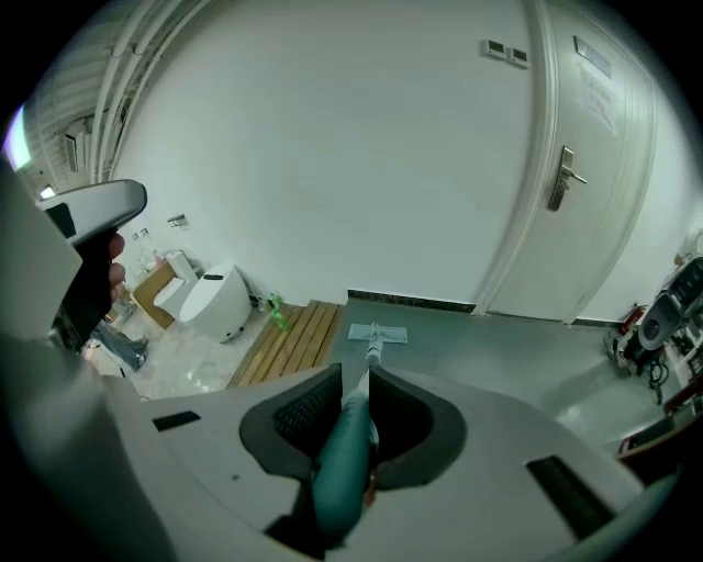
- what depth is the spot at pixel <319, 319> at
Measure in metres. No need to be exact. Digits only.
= 1.41
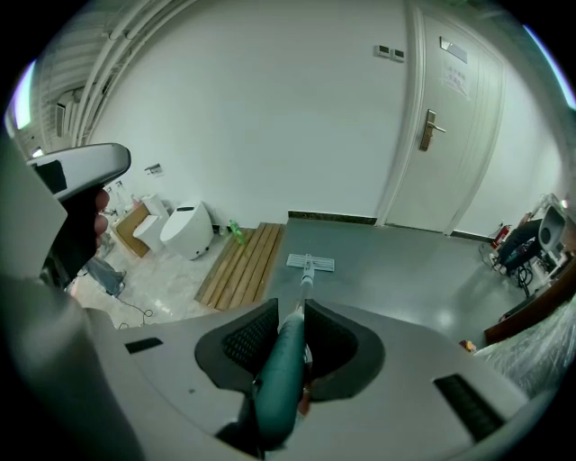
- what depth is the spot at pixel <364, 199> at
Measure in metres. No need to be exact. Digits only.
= 1.30
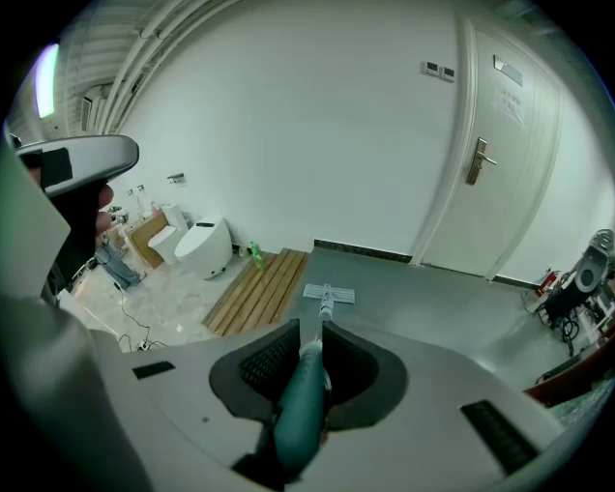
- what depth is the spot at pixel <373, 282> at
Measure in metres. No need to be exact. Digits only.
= 1.21
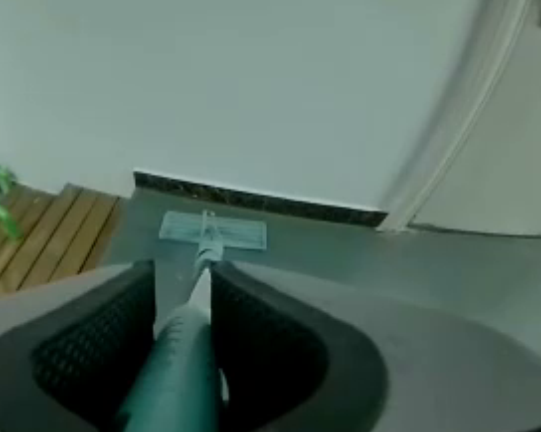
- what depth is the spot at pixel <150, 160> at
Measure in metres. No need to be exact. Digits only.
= 1.09
